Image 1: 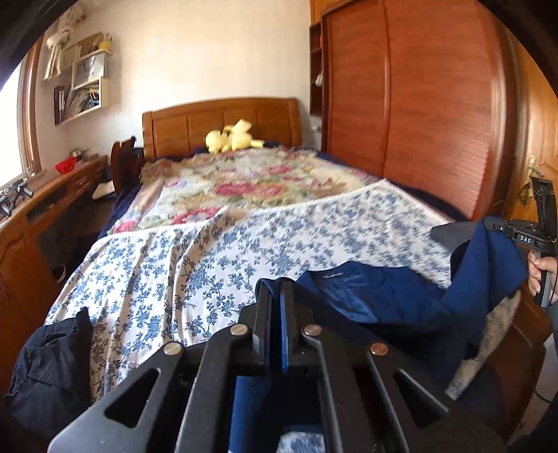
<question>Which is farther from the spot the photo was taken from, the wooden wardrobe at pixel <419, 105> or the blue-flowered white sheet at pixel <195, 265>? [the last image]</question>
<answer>wooden wardrobe</answer>
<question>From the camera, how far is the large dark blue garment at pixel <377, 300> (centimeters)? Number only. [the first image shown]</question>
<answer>39.1</answer>
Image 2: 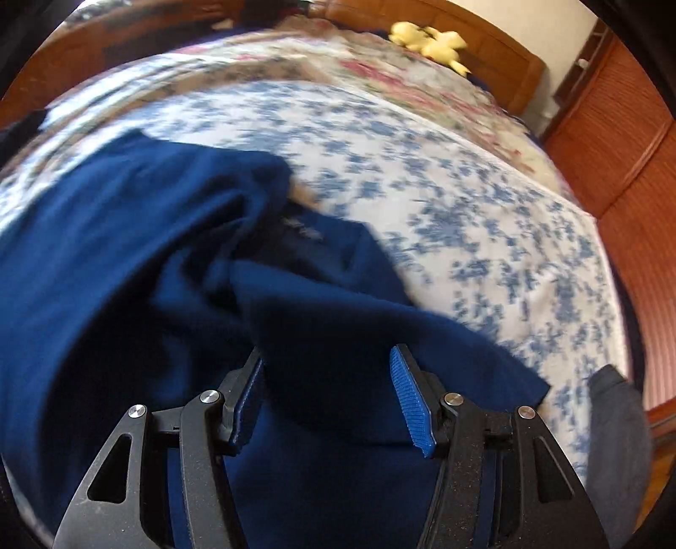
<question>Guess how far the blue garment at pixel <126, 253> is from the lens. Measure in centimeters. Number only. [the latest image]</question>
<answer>12.9</answer>
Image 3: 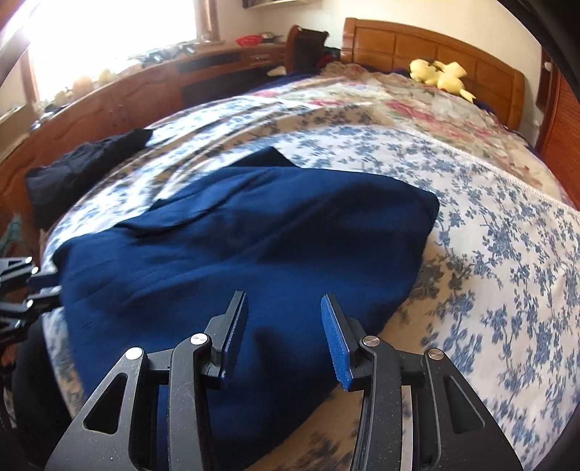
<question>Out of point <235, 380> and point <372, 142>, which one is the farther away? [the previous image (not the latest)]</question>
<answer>point <372, 142></answer>
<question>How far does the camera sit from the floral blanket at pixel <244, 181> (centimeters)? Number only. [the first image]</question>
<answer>116.2</answer>
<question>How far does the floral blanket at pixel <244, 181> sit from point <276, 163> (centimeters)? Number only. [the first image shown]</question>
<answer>40.6</answer>
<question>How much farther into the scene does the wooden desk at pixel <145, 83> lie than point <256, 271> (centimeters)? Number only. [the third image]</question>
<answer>58.5</answer>
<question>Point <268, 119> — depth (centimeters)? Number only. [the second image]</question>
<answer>29.4</answer>
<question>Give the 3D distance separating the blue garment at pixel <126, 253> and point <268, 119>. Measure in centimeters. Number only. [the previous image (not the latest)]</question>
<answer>26.2</answer>
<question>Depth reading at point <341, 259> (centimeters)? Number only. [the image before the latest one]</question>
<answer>18.3</answer>
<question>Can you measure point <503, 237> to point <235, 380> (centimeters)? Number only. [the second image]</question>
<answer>34.0</answer>
